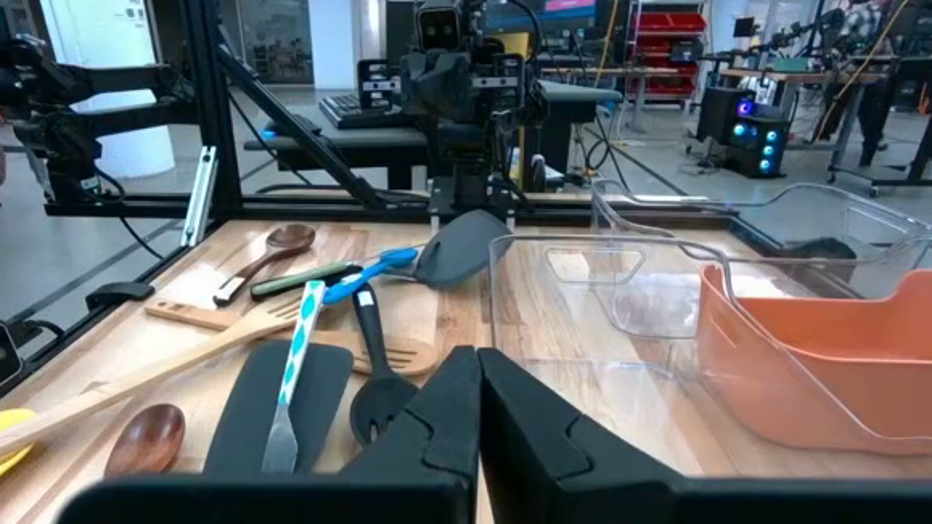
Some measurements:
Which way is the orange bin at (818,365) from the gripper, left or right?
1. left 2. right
2

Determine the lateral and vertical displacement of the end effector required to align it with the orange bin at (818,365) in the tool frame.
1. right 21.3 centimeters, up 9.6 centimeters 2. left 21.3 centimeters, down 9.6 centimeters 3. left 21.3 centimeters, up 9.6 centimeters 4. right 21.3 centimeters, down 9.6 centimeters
4

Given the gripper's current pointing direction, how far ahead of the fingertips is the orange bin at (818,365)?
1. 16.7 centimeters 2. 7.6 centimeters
1

